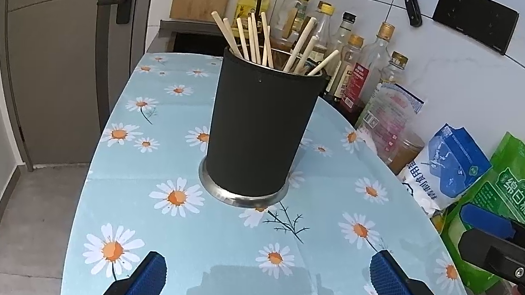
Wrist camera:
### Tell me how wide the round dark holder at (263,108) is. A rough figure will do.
About 97 mm

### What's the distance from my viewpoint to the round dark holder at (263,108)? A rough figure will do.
About 226 mm

